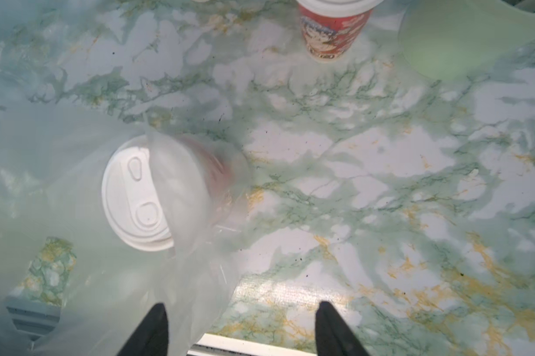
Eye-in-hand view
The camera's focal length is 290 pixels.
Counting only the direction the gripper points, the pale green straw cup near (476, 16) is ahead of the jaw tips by 0.18 m.
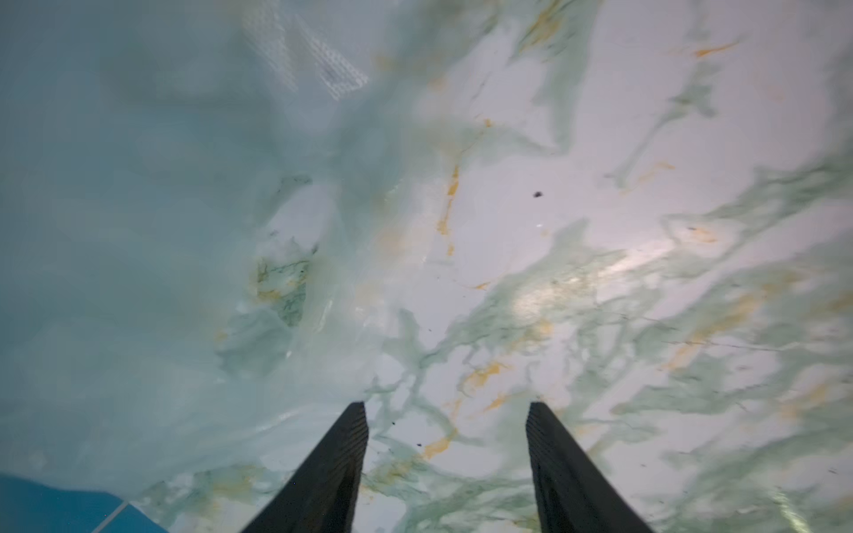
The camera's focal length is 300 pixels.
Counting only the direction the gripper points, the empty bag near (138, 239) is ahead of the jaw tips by 0.07 m.
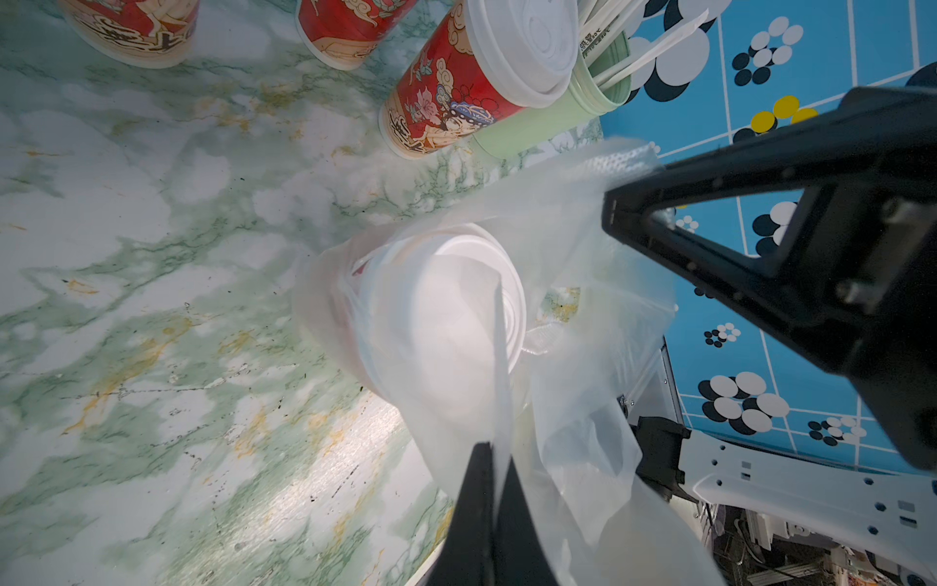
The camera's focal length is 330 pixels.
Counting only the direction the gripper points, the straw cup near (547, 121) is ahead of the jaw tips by 0.32 m.
